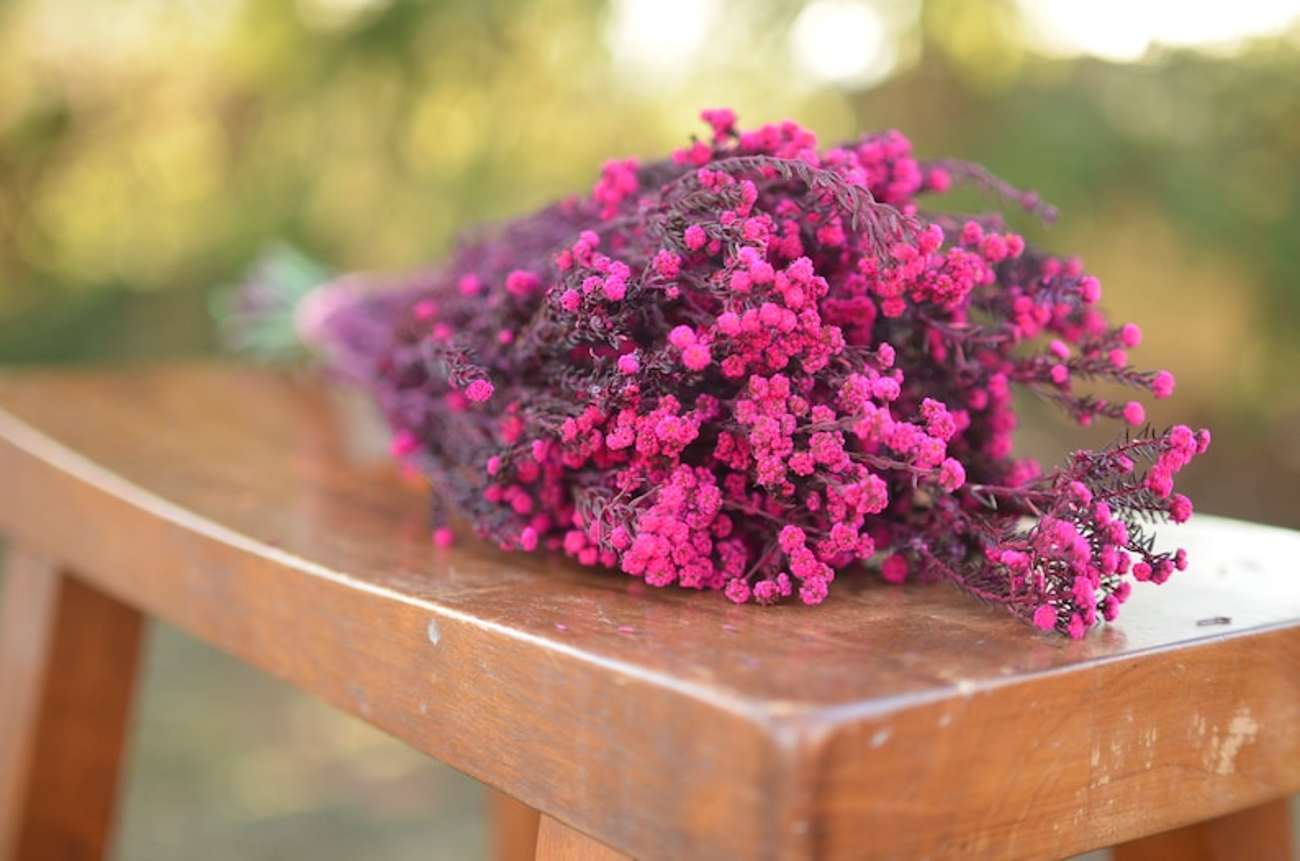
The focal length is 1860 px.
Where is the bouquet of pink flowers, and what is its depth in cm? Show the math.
Pixel: (768, 385)
Edge pixels: (297, 313), (1207, 444)
Size in pixels = √((1207 − 297)² + (444 − 313)²) = 919 px
True size ≈ 31.0 cm
Distance from the camera = focal length × true size / size in pixels = 1860 × 31.0 / 919 = 62.7 cm
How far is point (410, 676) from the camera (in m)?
0.611
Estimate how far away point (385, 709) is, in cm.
62.4
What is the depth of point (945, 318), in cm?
66.9
